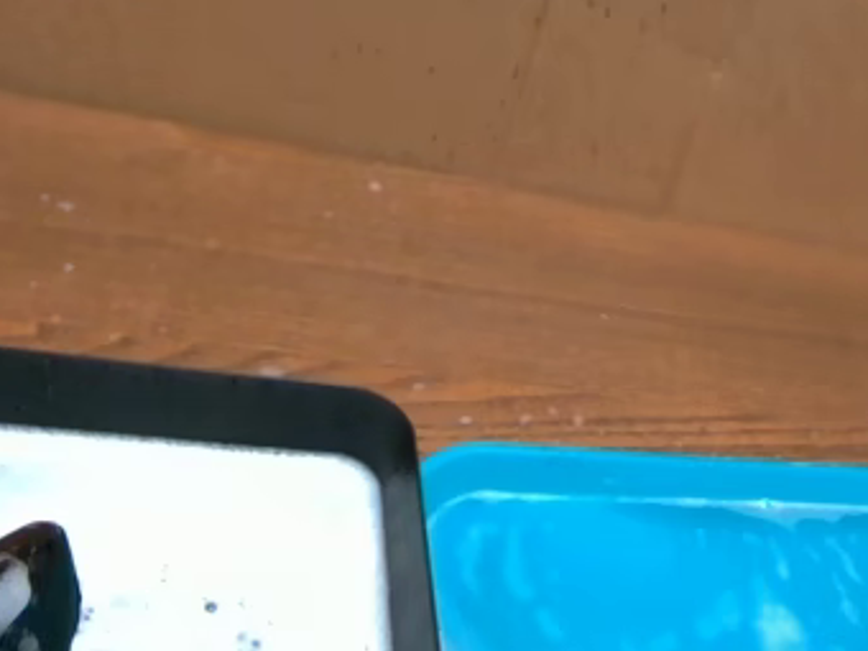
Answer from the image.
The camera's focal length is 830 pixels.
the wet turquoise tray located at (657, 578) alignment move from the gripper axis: Right by 7.0 centimetres / down by 18.0 centimetres.
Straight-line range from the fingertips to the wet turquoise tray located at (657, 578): 25.9 centimetres.
